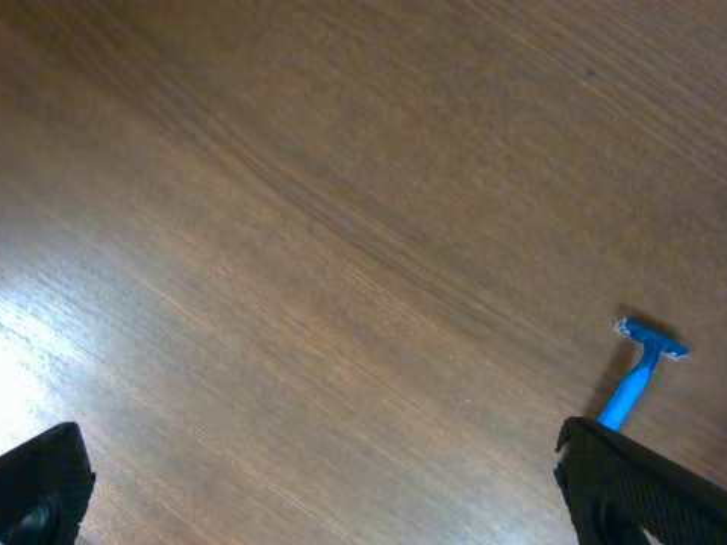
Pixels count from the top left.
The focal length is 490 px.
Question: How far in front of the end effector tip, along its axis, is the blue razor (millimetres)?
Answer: ~186 mm.

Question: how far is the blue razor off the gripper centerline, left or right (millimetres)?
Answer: Right 208 mm.

